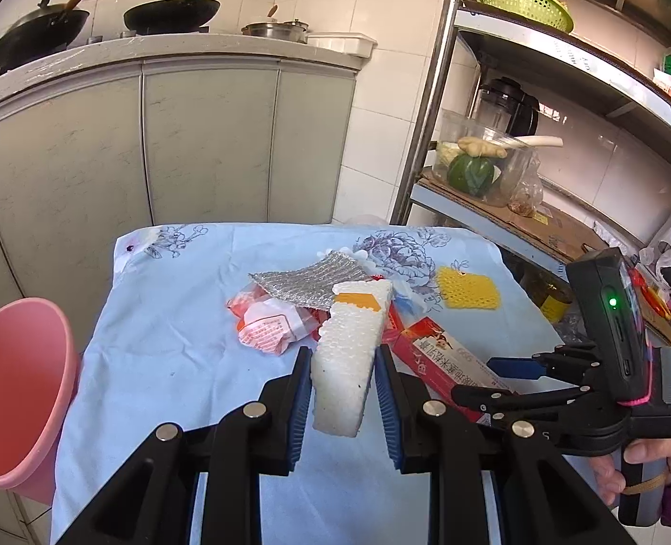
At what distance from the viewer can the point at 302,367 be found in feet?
0.342

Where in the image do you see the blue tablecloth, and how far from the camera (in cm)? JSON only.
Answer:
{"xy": [165, 363], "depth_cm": 20.5}

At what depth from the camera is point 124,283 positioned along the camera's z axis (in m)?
0.256

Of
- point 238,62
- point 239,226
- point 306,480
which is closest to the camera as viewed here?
point 306,480

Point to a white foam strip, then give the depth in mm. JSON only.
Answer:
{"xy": [348, 353], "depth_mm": 121}

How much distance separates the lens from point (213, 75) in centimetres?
54.4

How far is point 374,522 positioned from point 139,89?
0.753 metres

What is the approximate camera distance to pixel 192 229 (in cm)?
34.2

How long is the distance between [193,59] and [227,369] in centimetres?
66.0

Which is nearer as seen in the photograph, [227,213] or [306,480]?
[306,480]

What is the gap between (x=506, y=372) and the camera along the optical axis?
21.6cm

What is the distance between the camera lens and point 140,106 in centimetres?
45.1

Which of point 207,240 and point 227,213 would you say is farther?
point 227,213

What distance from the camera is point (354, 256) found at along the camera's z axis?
367 millimetres

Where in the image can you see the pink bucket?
(12, 387)

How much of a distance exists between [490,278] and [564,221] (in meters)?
0.475

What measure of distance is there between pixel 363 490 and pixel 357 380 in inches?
4.39

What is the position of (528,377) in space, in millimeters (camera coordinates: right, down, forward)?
(162, 87, 198)

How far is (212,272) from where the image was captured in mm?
300

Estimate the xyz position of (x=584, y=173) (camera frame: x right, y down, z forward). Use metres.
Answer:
(0.722, -0.300, 0.597)
